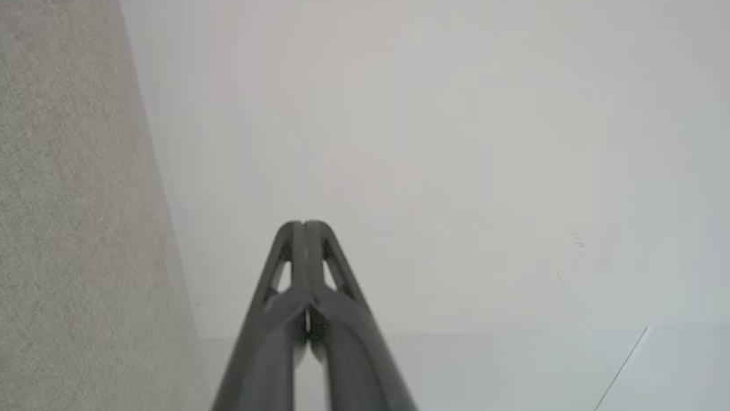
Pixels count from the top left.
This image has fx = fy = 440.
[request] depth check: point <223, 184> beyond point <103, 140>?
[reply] Yes.
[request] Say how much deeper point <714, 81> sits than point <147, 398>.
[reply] Approx. 0.227 metres.
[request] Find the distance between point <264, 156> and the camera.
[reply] Approx. 0.618 metres.
